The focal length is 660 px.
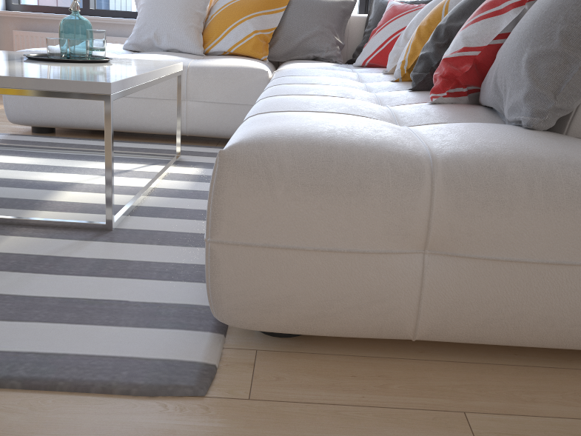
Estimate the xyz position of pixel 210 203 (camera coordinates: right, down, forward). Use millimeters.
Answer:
(-147, -28, 1215)

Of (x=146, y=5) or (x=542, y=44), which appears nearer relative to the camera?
(x=542, y=44)

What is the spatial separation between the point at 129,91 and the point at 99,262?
1.99 feet

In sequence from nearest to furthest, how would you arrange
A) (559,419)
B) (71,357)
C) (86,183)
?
(559,419) < (71,357) < (86,183)

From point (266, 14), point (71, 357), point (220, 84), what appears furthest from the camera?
point (266, 14)

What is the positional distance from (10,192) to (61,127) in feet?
3.90

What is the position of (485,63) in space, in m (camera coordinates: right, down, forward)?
(0.56, -0.44, 1.86)

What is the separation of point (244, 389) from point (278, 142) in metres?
0.45

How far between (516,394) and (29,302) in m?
1.02

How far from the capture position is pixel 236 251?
48.2 inches

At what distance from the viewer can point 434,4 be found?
9.64ft

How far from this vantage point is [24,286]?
153cm

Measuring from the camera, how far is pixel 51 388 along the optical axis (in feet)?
3.76

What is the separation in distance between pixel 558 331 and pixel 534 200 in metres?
0.28

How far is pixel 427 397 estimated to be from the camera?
1.19m

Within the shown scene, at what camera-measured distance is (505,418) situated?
114cm

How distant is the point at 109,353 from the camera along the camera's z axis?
125 centimetres

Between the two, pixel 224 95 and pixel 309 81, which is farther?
pixel 224 95

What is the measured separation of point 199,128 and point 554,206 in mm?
2385

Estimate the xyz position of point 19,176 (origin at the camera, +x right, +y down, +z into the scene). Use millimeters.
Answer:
(-1026, -158, 2506)

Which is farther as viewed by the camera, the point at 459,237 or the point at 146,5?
the point at 146,5

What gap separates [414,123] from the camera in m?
1.68

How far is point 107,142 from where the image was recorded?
6.17 feet
